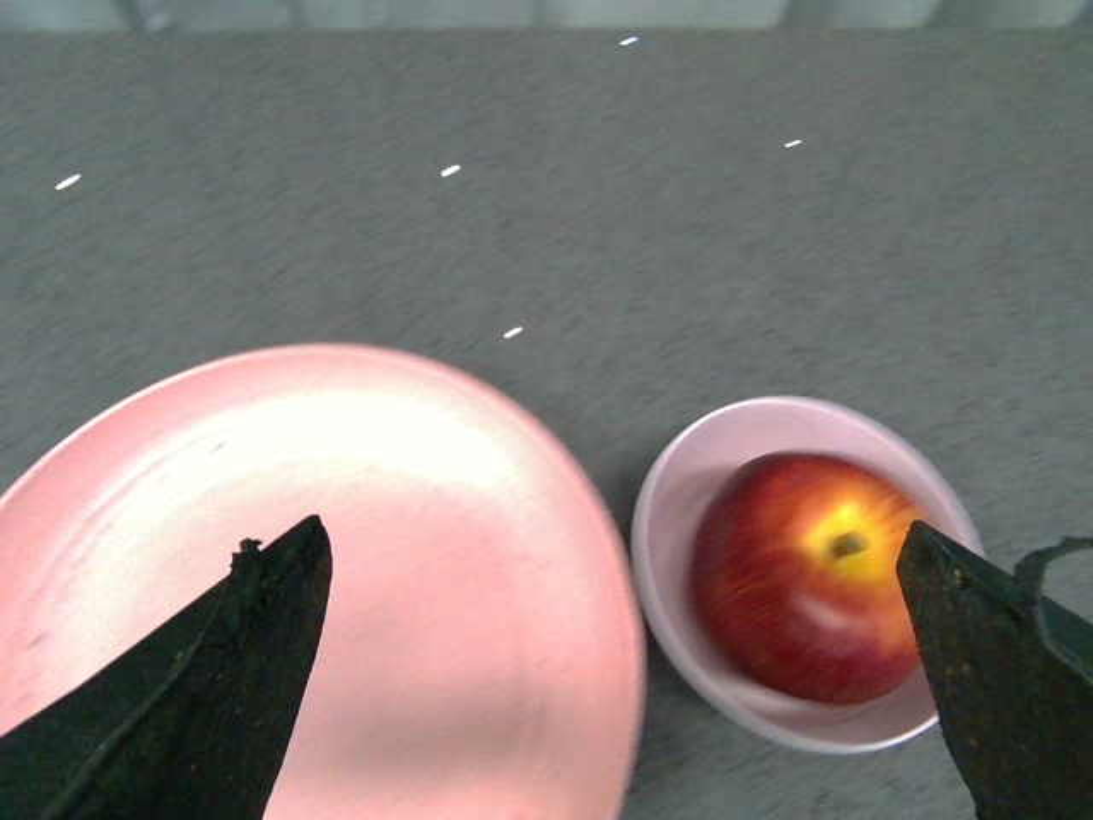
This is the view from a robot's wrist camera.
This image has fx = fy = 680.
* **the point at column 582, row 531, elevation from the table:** 20 millimeters.
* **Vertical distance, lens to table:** 253 millimeters.
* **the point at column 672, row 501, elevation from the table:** 31 millimeters.
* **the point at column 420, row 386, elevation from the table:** 23 millimeters.
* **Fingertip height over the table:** 157 millimeters.
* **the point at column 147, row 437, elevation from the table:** 17 millimeters.
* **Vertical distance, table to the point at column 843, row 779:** 0 millimeters.
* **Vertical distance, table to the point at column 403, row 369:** 27 millimeters.
